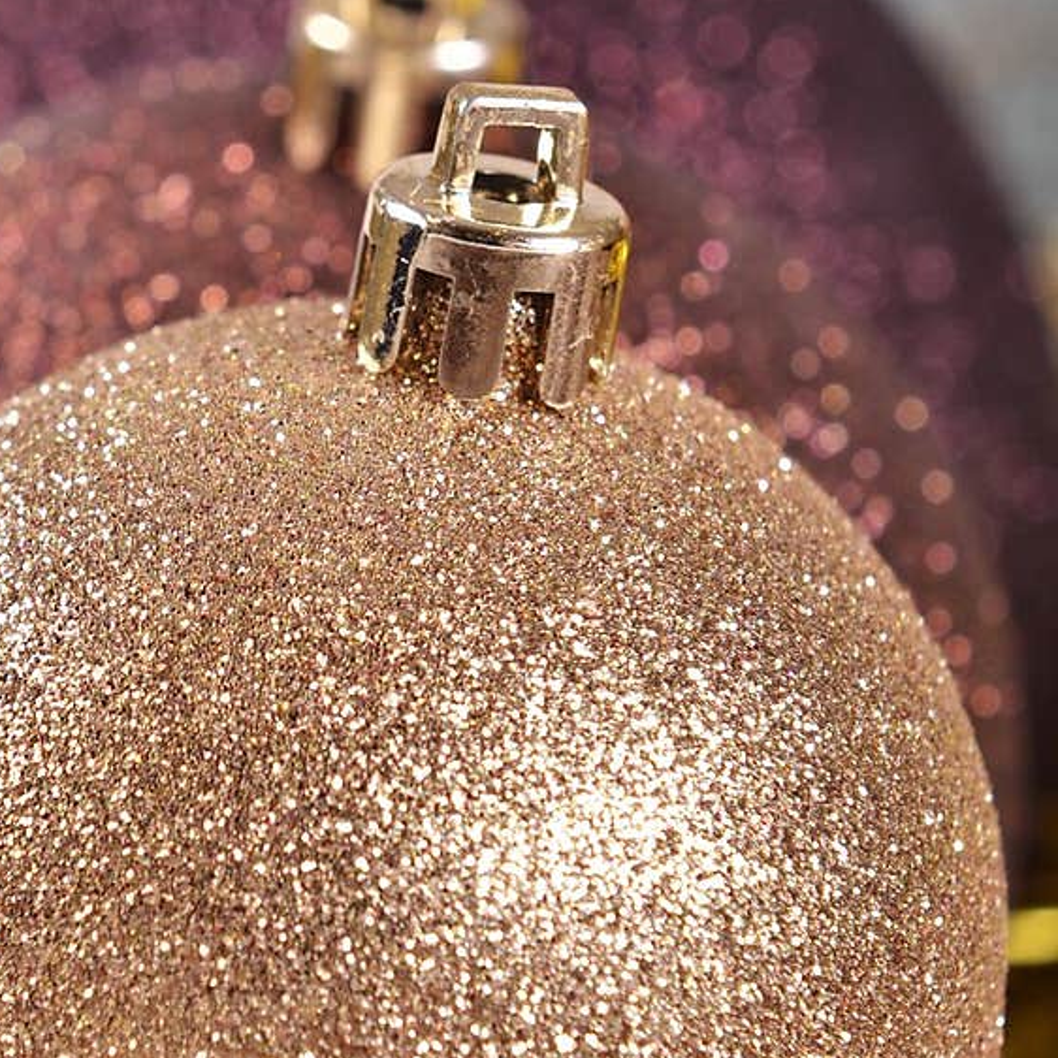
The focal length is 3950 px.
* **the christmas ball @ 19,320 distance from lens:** 21.7 cm
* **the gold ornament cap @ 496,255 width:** 1.2 cm
